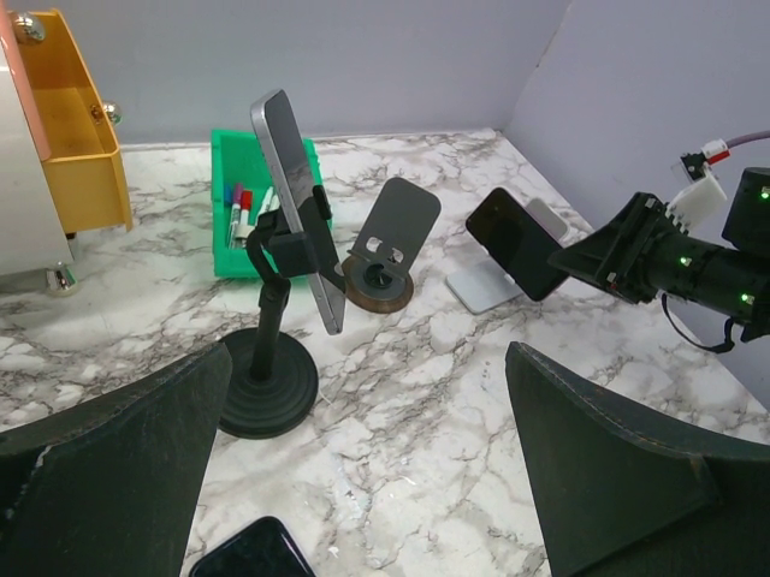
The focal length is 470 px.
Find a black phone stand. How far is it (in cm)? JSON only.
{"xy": [273, 381], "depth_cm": 43.8}
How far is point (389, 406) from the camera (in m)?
0.476
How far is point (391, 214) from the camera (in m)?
0.510
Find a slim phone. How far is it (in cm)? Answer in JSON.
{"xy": [501, 225], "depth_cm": 59.2}
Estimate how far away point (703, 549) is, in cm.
6.1
